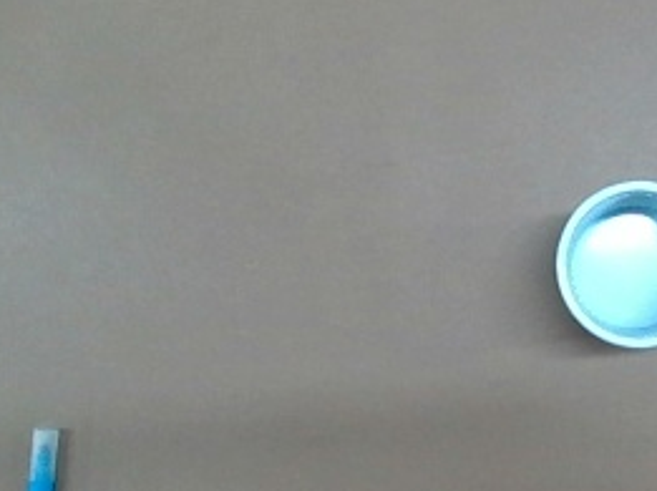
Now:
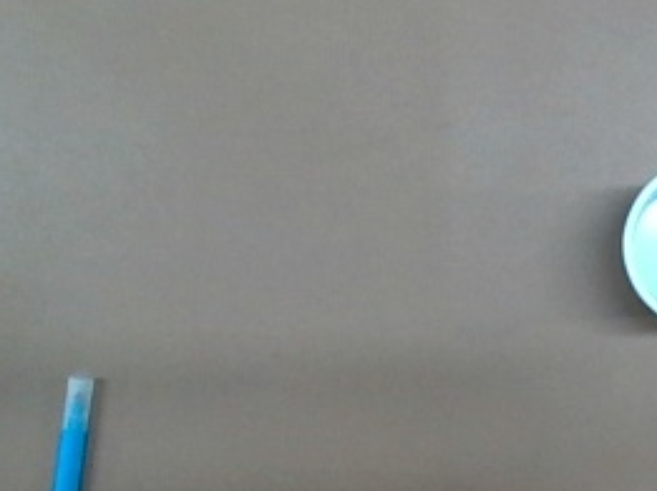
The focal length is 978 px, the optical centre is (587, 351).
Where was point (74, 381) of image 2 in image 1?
[39, 433]
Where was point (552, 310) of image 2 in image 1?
[501, 338]
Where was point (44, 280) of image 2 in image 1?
[5, 337]
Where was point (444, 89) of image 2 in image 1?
[383, 129]
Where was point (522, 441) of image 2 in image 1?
[480, 468]
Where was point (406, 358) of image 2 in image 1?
[362, 393]
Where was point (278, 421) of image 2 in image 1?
[240, 462]
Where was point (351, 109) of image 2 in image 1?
[294, 154]
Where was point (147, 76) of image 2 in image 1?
[96, 134]
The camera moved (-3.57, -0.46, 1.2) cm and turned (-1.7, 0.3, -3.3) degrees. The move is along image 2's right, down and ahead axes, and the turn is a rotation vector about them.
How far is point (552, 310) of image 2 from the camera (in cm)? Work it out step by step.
Match in image 1: (501, 338)
Lens distortion: small
Corrected for the turn = (501, 338) rotated by (1.7, -0.3, 3.3) degrees = (497, 304)
Disparity in x = 497 - 552 = -55 px
Pixels from centre = 497 - 587 = -90 px
Depth = (focal length * move right - pixels from centre * move ahead) / disparity = (978 * (-3.57) - (-90) * 1.2) / (-55) = (-3491.46 - (-108)) / (-55) = -3383.46 / (-55) = 61.5 cm
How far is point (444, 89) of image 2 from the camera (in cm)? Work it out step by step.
Match in image 1: (383, 129)
Lens distortion: small
Corrected for the turn = (383, 129) rotated by (1.7, -0.3, 3.3) degrees = (390, 86)
Disparity in x = 390 - 444 = -54 px
Pixels from centre = 390 - 587 = -197 px
Depth = (focal length * move right - pixels from centre * move ahead) / disparity = (978 * (-3.57) - (-197) * 1.2) / (-54) = (-3491.46 - (-236.4)) / (-54) = -3255.06 / (-54) = 60.3 cm
